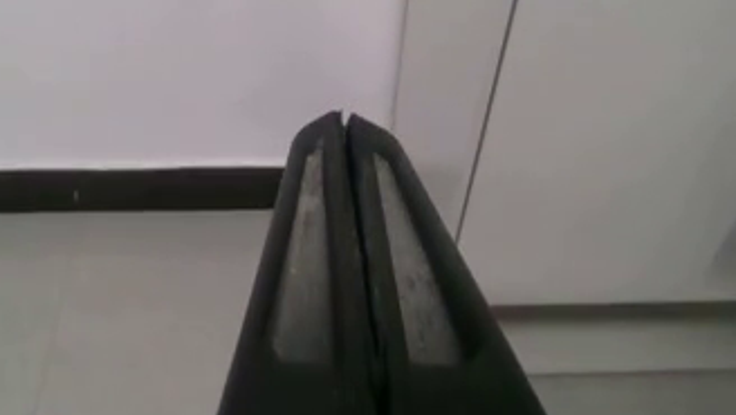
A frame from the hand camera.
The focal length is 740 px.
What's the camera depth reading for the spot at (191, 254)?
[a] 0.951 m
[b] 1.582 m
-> [a]
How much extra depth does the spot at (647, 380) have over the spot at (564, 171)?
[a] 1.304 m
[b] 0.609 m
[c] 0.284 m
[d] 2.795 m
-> [c]
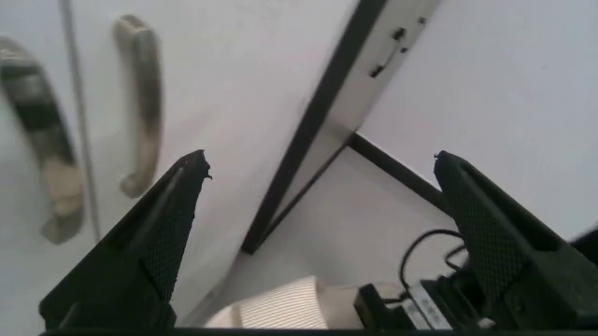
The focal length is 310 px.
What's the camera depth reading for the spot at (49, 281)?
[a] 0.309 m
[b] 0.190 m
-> [b]
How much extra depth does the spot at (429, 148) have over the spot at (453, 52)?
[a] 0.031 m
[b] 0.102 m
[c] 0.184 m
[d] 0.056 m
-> [c]
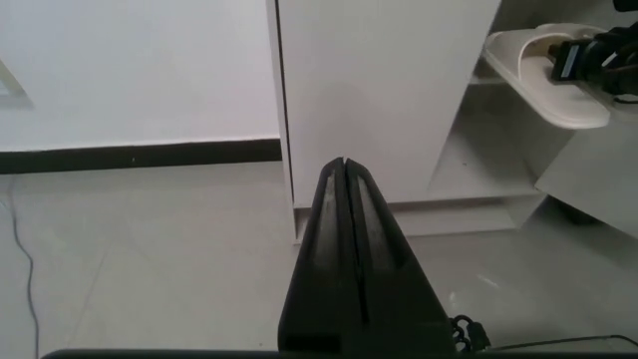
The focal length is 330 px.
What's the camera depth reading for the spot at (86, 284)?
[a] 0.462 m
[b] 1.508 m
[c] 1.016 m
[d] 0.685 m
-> [d]
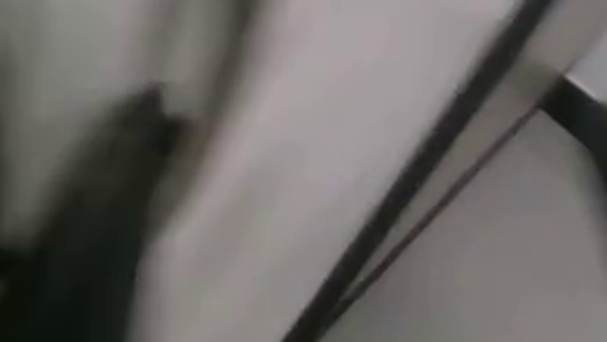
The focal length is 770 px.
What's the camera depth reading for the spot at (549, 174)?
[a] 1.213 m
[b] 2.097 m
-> [a]
